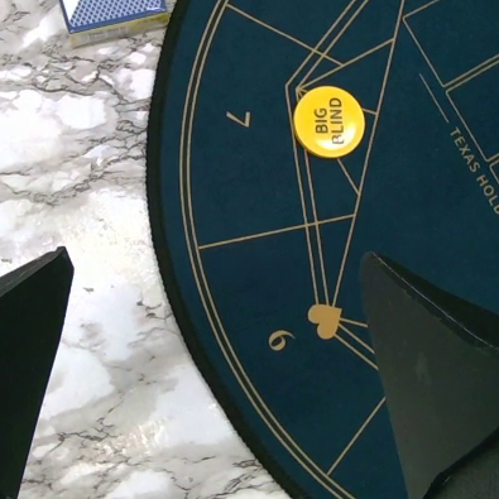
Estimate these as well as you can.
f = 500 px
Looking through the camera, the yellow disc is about 13.4 inches away.
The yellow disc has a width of 2.0 inches.
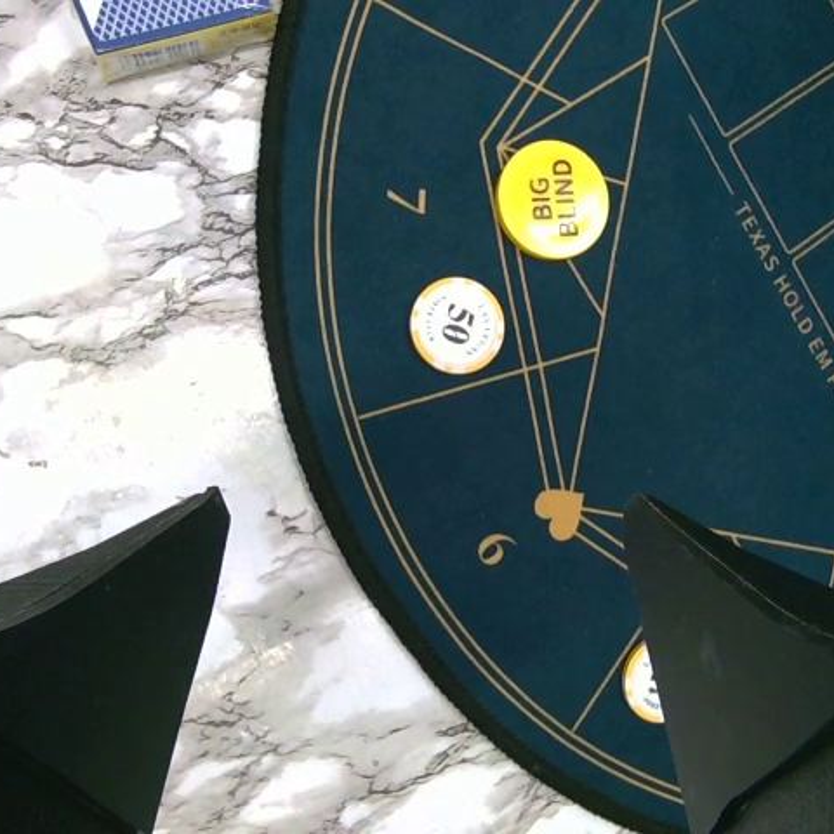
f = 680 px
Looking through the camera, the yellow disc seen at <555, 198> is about 11.5 inches away.
